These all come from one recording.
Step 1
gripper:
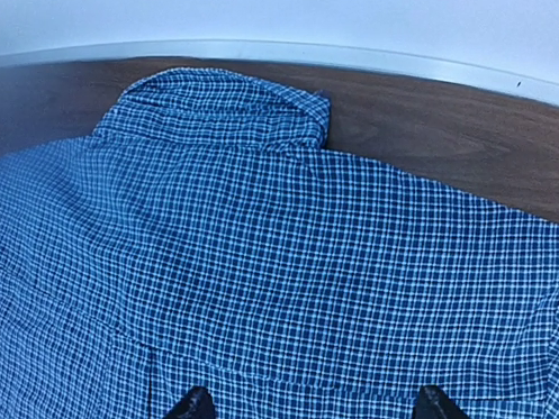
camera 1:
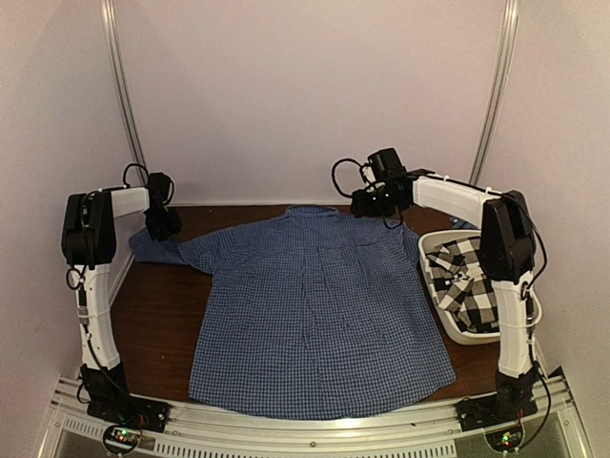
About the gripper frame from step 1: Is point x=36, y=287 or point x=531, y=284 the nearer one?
It's point x=531, y=284.
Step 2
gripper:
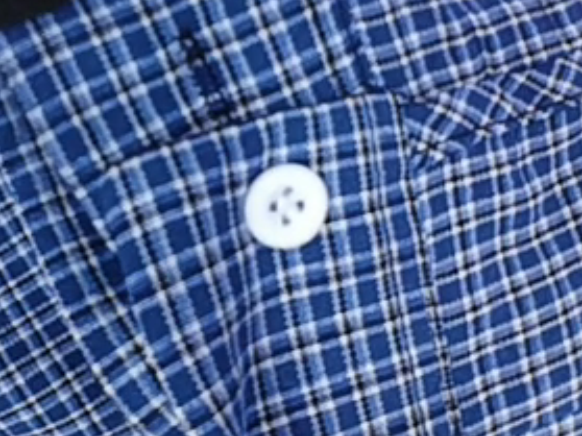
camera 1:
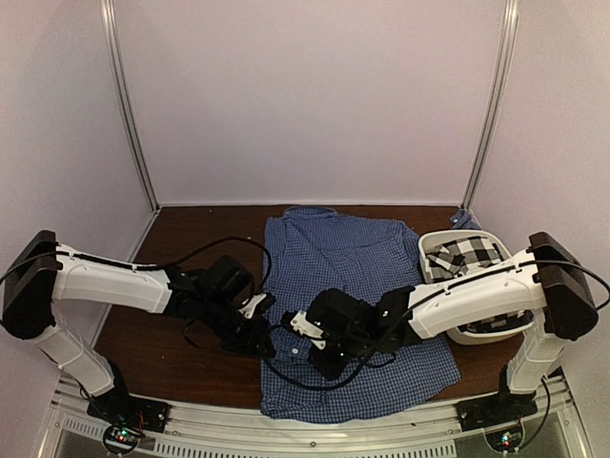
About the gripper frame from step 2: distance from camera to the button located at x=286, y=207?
That's 10.5 cm.
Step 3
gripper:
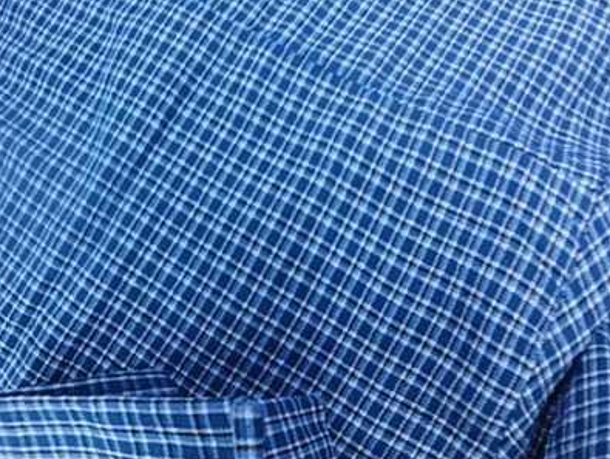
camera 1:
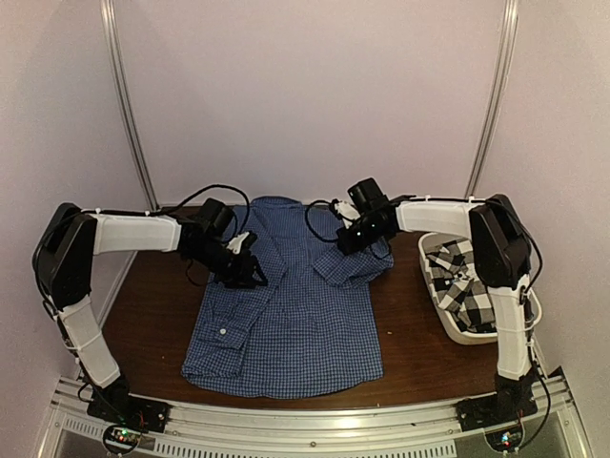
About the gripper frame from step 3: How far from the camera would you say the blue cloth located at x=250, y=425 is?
Roughly 9.0 cm from the viewpoint.
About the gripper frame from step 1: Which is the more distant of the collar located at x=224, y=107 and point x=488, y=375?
the collar located at x=224, y=107
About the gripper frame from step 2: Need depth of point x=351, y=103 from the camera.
The depth is 10.9 cm.
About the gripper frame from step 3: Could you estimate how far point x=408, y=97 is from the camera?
Point x=408, y=97 sits about 15.9 cm away.
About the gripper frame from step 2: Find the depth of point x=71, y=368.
12.8 cm from the camera.
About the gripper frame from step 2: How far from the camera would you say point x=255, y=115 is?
Estimated at 10.6 cm.
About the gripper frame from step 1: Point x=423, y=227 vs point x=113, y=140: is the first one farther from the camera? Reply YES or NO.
NO.
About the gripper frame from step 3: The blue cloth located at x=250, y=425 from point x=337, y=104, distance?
Looks like 10.3 cm.
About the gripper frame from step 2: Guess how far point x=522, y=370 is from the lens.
About 11.7 cm from the camera.
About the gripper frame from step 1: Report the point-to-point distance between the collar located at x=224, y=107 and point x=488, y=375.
~25.1 cm
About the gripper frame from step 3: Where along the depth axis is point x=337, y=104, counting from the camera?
15.9 cm, roughly.
